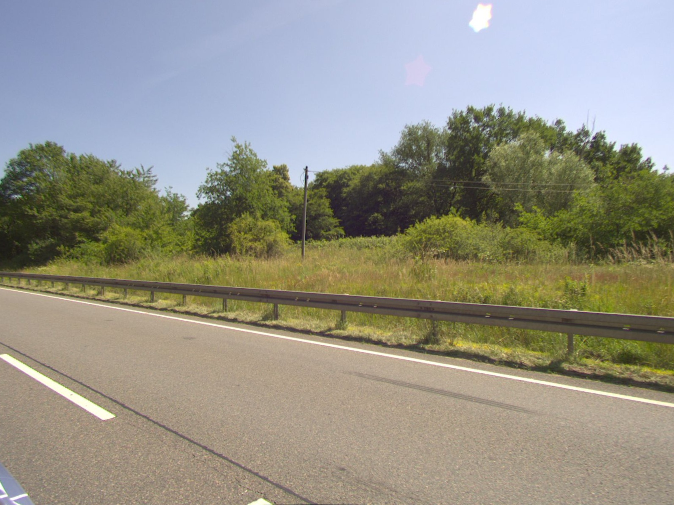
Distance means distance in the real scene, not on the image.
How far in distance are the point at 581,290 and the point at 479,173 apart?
36.1 m

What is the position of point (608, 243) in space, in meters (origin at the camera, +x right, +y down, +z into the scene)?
(17.57, -0.54, 28.08)

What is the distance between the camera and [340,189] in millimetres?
54981

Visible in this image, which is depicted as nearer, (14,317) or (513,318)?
(513,318)

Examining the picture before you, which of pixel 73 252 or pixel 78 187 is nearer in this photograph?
pixel 73 252

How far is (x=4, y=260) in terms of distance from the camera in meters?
42.3

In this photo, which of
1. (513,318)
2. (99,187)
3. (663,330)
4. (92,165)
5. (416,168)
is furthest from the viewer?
(416,168)

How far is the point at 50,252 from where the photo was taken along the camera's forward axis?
3446cm

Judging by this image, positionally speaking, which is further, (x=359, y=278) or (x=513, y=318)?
(x=359, y=278)

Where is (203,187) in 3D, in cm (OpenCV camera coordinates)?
(-967, -453, 2993)

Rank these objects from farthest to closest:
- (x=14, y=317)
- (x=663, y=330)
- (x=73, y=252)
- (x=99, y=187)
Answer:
(x=99, y=187) → (x=73, y=252) → (x=14, y=317) → (x=663, y=330)

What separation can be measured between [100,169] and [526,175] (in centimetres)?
3772

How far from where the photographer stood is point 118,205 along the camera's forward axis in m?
37.4

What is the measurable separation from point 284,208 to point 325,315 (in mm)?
21023

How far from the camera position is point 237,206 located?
27.9 meters

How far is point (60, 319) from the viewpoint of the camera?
9868mm

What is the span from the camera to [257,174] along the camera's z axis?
1202 inches

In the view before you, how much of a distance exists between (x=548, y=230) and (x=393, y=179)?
2437cm

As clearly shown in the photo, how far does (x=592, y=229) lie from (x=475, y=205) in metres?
21.1

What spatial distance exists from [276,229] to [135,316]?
1766 centimetres

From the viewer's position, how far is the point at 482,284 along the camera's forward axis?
32.3 ft

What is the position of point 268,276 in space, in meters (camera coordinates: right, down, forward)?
(-2.18, 0.76, 13.39)

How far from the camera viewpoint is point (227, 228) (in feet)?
102
